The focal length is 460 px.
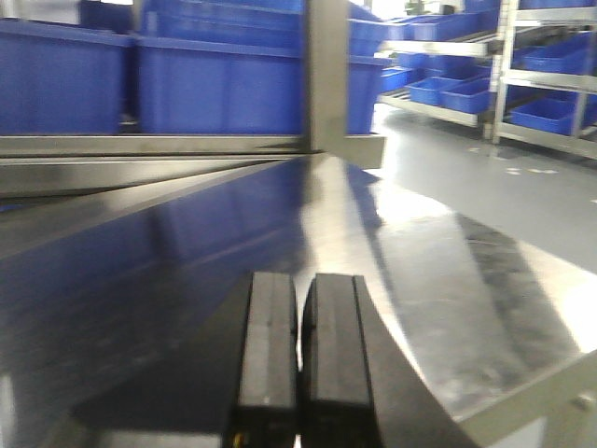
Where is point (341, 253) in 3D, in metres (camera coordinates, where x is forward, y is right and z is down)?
(0.437, 0.052, 0.047)

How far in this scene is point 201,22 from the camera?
74.8 centimetres

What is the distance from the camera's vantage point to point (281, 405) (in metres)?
0.07

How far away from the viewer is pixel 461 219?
1.706 ft

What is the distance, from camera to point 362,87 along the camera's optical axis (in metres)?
0.89

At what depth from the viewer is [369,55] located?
895 millimetres

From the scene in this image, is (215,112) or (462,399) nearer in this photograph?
(462,399)

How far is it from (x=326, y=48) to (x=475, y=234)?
1.279 feet

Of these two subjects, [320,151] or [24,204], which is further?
[320,151]

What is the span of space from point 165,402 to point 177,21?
76.5cm

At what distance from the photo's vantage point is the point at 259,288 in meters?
0.10

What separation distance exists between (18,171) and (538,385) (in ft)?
2.03

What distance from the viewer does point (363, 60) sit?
0.86 metres

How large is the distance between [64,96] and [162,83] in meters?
0.14

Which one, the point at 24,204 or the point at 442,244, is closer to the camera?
the point at 442,244

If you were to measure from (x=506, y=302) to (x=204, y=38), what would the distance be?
60.3 cm

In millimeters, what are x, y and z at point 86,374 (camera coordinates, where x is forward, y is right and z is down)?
(287, -124, 106)

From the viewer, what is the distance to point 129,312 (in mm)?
346

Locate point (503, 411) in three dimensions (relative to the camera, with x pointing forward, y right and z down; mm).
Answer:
(273, 127, 122)

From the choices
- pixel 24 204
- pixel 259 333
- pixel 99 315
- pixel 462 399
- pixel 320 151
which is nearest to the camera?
pixel 259 333

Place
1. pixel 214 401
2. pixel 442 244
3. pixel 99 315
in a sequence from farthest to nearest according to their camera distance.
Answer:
pixel 442 244 → pixel 99 315 → pixel 214 401

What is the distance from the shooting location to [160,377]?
73mm

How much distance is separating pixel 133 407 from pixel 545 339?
1.089 feet
